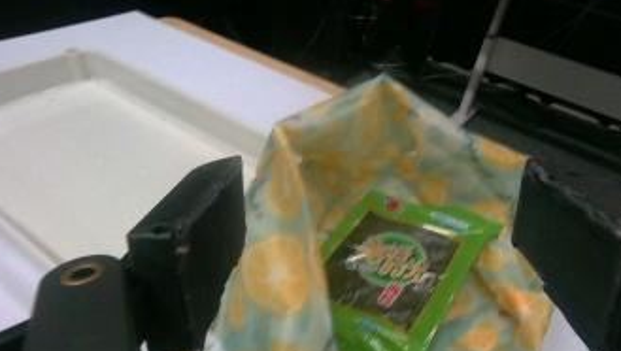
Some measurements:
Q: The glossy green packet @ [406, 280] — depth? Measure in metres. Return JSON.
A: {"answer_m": 0.288}
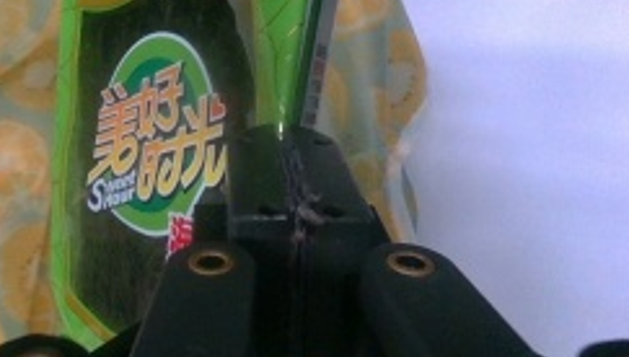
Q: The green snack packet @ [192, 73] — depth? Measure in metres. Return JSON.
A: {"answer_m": 0.140}
